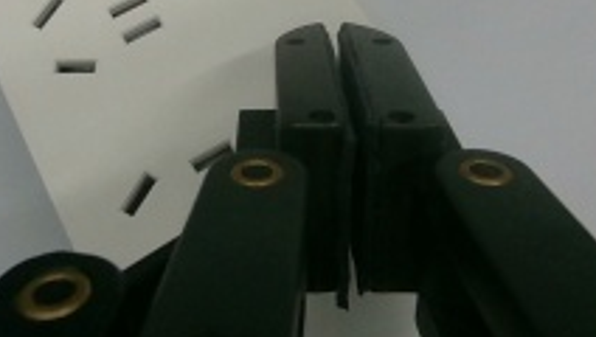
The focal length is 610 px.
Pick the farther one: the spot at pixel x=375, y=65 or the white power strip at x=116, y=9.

The white power strip at x=116, y=9.

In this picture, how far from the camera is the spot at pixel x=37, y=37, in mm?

119 mm.

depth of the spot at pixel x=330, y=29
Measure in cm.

11.8 cm.

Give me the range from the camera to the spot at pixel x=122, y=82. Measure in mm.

116 mm.

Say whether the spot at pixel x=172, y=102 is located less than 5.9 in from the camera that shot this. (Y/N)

Y.

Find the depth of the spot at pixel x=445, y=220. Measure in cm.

7.4 cm.

